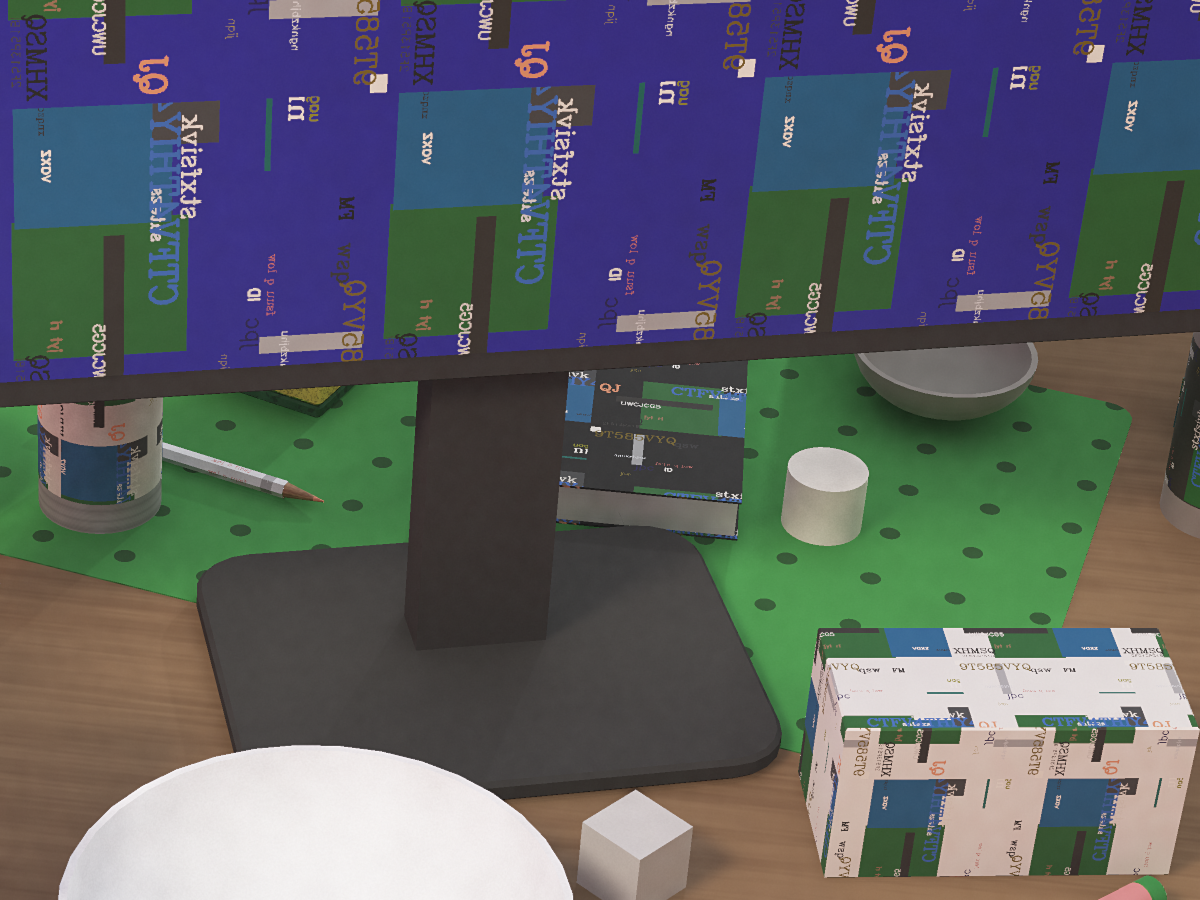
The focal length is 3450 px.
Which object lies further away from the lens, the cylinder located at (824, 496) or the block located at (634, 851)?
the cylinder

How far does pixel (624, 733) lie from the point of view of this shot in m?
1.4 m

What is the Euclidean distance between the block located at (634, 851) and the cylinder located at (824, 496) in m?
0.3 m

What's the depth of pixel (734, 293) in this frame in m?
1.3 m

